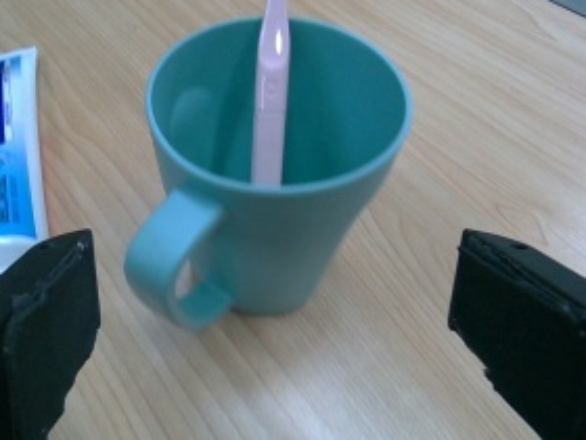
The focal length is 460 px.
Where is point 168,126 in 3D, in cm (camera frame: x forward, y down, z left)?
(16.8, -3.5, 4.7)

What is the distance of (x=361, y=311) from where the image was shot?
0.716ft

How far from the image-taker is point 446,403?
0.20 metres

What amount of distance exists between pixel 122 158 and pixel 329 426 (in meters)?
0.18

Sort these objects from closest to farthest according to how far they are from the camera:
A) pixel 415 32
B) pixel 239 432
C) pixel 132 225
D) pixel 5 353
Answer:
pixel 5 353
pixel 239 432
pixel 132 225
pixel 415 32

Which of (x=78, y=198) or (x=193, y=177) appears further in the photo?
(x=78, y=198)

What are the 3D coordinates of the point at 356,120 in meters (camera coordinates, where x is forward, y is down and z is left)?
(0.183, -0.039, -0.024)

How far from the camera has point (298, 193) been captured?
12.7cm

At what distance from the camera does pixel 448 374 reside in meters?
0.21

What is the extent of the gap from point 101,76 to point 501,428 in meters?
0.30

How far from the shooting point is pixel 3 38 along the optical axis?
0.32 meters

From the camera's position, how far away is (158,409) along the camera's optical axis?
0.594 ft

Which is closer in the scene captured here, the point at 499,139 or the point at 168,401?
the point at 168,401

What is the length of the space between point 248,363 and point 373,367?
0.180 feet

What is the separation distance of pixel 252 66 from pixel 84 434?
0.16 metres

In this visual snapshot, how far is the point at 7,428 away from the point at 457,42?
37.2 cm

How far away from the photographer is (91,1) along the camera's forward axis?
0.35 meters

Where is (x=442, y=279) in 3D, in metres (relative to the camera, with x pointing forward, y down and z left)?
(0.234, 0.029, -0.072)

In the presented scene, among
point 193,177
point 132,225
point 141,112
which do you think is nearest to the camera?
point 193,177

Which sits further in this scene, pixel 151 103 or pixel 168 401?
pixel 168 401

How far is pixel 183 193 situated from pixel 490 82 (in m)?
0.27

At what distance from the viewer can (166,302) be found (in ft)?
0.42

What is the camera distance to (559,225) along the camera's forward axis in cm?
26.2
